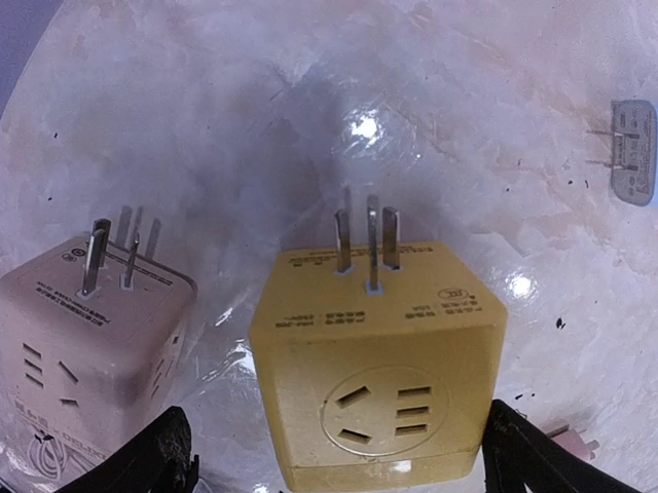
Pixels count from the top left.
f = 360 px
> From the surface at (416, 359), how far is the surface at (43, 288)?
Estimated: 10.4 cm.
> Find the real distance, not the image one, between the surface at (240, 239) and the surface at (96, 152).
Around 6.8 cm.
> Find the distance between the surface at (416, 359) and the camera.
About 7.5 cm.
